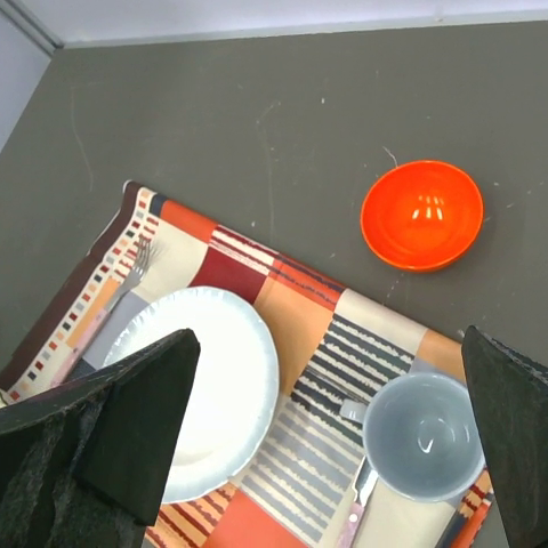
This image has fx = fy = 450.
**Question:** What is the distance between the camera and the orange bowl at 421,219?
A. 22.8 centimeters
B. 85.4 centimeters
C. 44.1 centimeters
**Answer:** C

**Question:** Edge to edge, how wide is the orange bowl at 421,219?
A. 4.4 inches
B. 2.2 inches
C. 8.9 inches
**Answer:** A

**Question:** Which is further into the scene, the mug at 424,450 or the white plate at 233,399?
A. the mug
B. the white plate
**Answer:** B

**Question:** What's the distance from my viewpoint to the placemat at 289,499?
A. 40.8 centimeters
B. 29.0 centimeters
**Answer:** A

